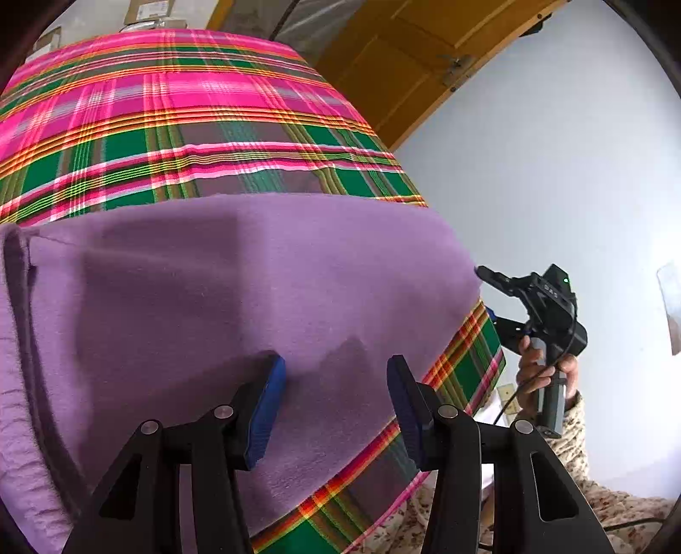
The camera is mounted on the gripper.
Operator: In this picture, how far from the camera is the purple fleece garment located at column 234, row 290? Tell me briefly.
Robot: Its depth is about 120mm.
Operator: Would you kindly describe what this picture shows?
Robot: A wide-angle view shows black gripper fingers in front of purple fabric on a colourful plaid cloth, with a hand holding a black and grey device on the right and a wooden door and pale wall behind.
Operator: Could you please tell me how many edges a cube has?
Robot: Twelve edges
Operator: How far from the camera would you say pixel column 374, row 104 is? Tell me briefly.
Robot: About 989mm from the camera.
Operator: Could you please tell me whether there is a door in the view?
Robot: Yes, a wooden door is visible near the top.
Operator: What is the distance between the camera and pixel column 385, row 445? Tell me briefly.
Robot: About 142mm from the camera.
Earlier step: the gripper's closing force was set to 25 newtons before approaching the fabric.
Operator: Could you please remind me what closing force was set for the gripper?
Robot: The closing force was set to 25 newtons.
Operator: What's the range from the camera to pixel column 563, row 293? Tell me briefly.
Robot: About 246mm.
